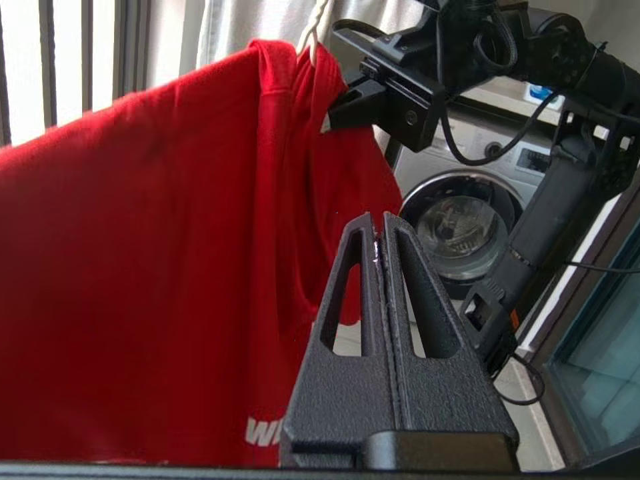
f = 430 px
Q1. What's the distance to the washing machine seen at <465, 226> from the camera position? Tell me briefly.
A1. Maybe 1.53 meters.

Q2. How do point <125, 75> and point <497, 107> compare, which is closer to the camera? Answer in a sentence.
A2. It's point <125, 75>.

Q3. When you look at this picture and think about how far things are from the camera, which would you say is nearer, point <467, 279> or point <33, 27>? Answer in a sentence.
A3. Point <33, 27> is nearer.

